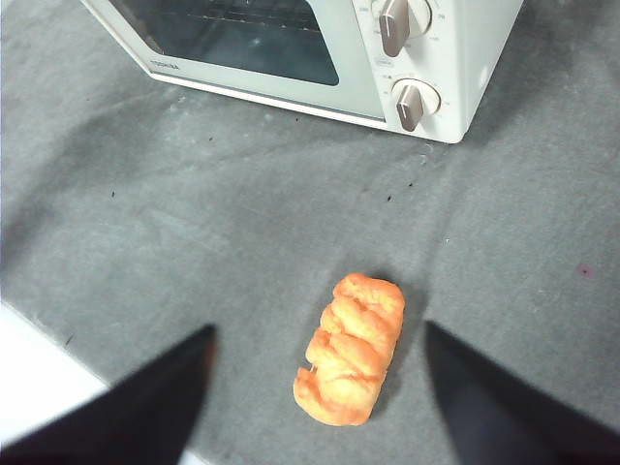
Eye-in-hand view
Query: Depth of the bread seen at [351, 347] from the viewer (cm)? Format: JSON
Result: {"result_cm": 30}
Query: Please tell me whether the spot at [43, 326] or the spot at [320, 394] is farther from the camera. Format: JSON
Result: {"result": "spot at [43, 326]"}
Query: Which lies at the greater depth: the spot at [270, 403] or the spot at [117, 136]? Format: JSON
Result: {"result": "spot at [117, 136]"}
